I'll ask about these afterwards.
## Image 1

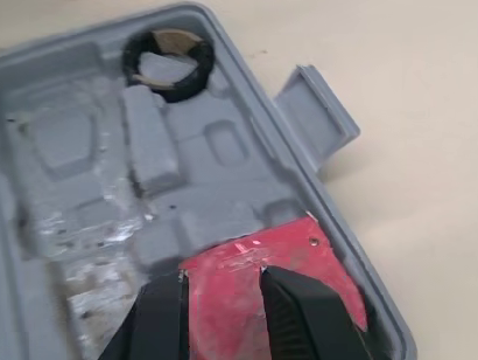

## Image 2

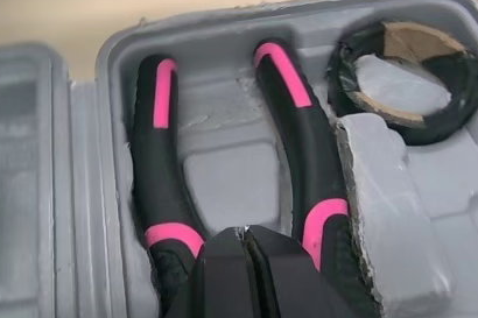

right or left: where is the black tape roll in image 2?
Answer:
right
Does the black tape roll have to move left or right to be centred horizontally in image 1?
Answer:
right
